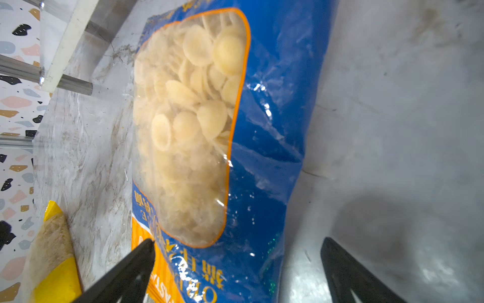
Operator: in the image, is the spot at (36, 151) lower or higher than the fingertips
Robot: Higher.
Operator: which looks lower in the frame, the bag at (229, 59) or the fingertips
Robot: The fingertips.
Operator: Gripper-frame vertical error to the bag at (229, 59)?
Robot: Up by 8.7 centimetres.
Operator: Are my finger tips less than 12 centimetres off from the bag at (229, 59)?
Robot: Yes.
